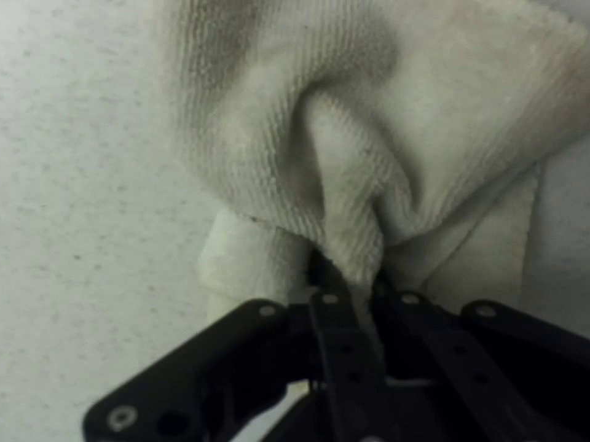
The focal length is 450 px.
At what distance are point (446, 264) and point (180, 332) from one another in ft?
0.37

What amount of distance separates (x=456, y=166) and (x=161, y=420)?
0.11 meters

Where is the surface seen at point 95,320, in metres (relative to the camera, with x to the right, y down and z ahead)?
(-0.089, 0.045, 0.194)

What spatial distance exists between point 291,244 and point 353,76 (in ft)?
0.19

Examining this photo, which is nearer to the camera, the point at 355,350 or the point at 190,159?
the point at 355,350

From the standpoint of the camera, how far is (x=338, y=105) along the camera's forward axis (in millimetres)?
144

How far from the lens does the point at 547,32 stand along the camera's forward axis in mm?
138

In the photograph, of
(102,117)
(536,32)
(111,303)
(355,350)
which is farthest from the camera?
(111,303)

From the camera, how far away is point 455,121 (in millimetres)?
144

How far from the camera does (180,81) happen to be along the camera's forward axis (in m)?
0.14

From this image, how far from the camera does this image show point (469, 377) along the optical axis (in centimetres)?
9.2

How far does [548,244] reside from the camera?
0.17m

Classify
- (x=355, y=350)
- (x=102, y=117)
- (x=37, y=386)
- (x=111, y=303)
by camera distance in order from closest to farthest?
(x=355, y=350) → (x=102, y=117) → (x=111, y=303) → (x=37, y=386)

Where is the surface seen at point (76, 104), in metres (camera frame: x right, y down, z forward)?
(-0.081, -0.043, 0.161)

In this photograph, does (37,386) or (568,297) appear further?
(37,386)

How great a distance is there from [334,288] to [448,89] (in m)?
0.07

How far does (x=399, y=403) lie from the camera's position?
0.09m

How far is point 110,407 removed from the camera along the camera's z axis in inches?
3.33

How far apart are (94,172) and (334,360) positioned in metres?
0.12

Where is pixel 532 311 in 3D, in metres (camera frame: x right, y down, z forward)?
(0.089, 0.034, 0.178)

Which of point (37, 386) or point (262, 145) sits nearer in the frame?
point (262, 145)

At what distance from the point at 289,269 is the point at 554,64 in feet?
0.33

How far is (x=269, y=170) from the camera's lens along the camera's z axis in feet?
0.47
